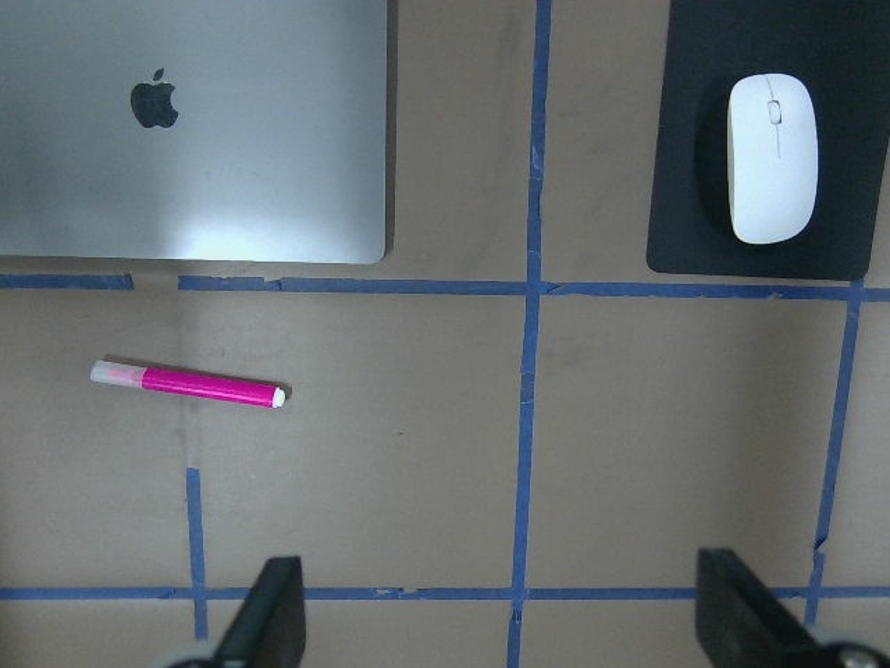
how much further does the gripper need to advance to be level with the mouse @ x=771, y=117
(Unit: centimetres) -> Approximately 29 centimetres
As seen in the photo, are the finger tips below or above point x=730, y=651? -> Above
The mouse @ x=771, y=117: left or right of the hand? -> Right
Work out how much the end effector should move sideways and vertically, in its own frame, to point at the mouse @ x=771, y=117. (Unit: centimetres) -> Right: 20 centimetres, up: 17 centimetres
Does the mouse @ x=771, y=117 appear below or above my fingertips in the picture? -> Above
